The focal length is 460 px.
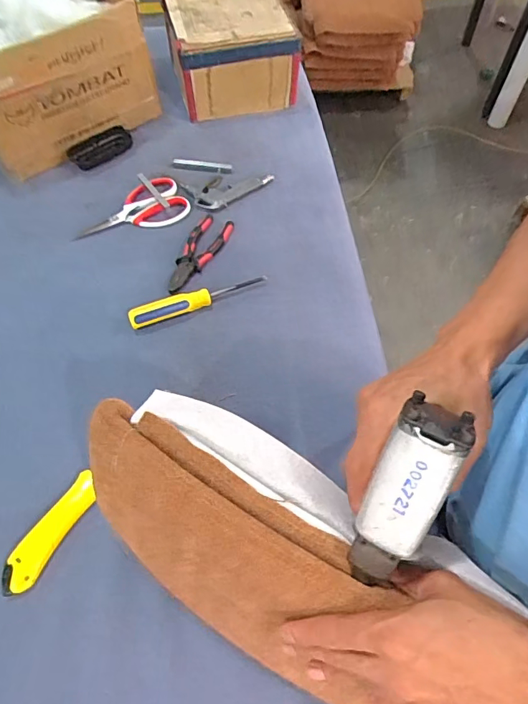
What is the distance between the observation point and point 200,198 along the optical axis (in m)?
0.762

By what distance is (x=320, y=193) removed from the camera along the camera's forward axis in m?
0.785

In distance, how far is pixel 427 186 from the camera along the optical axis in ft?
6.107

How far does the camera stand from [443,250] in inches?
66.89

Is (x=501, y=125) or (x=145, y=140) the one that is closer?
(x=145, y=140)

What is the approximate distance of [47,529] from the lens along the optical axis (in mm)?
497

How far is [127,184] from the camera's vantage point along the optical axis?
2.571ft

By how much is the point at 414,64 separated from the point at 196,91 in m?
1.770

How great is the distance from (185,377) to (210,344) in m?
0.057

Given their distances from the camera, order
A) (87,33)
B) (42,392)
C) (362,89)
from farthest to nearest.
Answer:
(362,89) → (87,33) → (42,392)

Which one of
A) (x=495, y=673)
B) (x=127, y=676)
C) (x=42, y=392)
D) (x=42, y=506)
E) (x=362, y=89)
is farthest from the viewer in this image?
(x=362, y=89)

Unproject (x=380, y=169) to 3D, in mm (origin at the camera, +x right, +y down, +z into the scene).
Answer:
(473, -744, 1867)

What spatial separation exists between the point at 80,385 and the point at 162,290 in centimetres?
17.7

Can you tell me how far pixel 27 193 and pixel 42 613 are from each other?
65.7 cm

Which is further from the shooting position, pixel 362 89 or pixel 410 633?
pixel 362 89

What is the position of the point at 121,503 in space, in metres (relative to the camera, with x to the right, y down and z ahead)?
(-0.125, 0.132, 0.402)

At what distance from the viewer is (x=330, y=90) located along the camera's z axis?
1.921 m

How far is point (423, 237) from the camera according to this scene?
172.7 centimetres

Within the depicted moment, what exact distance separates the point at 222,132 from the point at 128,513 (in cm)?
69.5

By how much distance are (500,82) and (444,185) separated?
1.591 ft

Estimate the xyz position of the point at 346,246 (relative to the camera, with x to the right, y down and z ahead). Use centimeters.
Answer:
(13.2, -16.9, 73.3)

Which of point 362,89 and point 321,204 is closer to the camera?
point 321,204

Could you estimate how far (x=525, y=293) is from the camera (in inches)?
12.65
